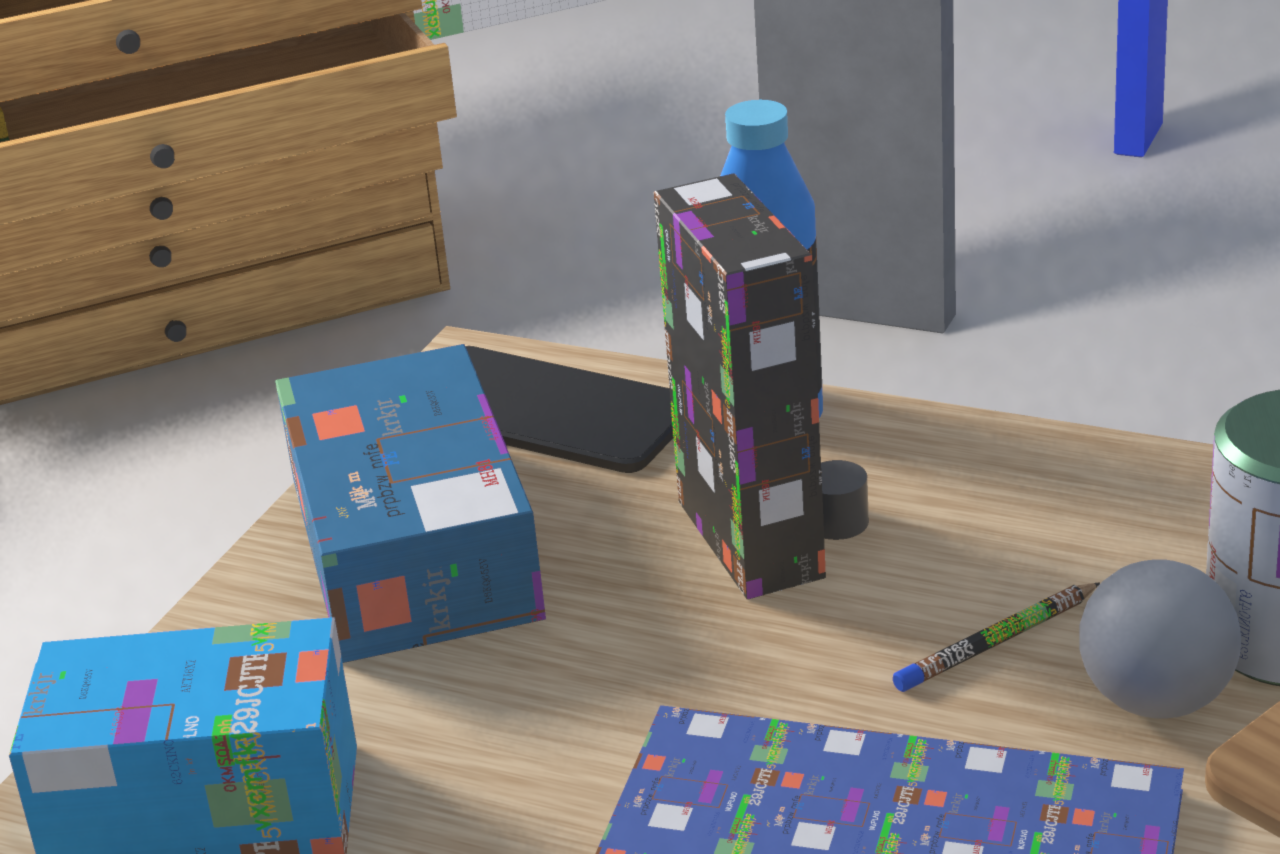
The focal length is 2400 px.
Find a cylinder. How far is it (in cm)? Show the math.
Location: (844, 499)
Opposite edges: (843, 460), (847, 538)
Size in the image = sqrt((847 - 843)^2 + (538 - 460)^2) = 78 px
True size ≈ 3.8 cm
Distance = focal length * true size / size in the image = 2400 * 3.8 / 78 = 116.9 cm
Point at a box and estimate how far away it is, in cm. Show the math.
Location: (410, 503)
Opposite edges: (304, 522), (518, 476)
Size in the image = sqrt((518 - 304)^2 + (522 - 476)^2) = 219 px
True size ≈ 10.0 cm
Distance = focal length * true size / size in the image = 2400 * 10.0 / 219 = 109.6 cm
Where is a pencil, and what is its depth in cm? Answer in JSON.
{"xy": [991, 636], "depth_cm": 106.4}
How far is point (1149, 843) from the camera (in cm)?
93.7
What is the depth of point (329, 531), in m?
1.079
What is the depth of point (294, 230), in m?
3.022
